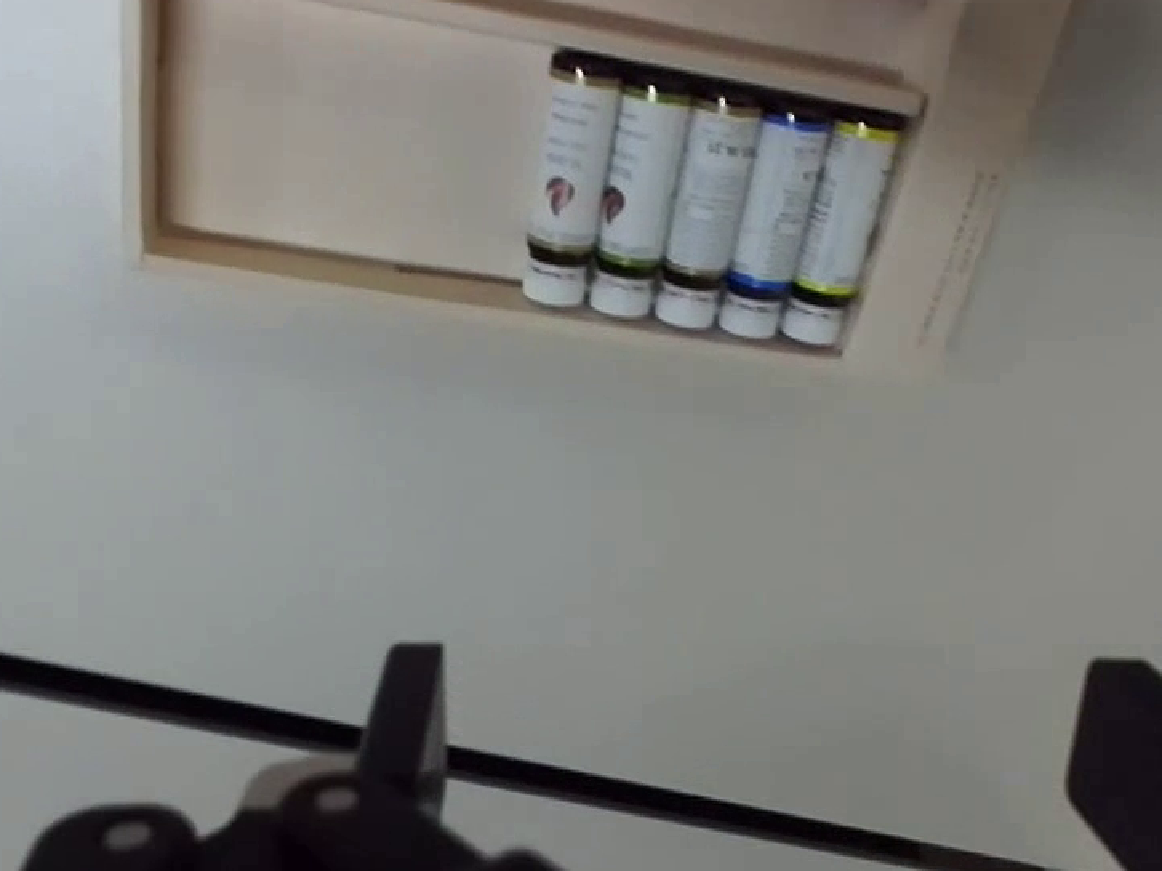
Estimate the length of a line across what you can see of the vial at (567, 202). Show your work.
True size ≈ 8.0 cm
Edge pixels: (553, 304), (588, 55)
Apparent size = sqrt((588 - 553)^2 + (304 - 55)^2) = 251 px
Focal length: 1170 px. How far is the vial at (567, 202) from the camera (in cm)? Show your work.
Depth = focal length * true size / apparent size = 1170 * 8.0 / 251 = 37.3 cm
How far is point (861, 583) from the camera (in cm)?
51.5
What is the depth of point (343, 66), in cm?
37.7
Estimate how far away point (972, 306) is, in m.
0.45
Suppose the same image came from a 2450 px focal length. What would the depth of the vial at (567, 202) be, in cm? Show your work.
Depth = focal length * true size / apparent size = 2450 * 8.0 / 251 = 78.1 cm
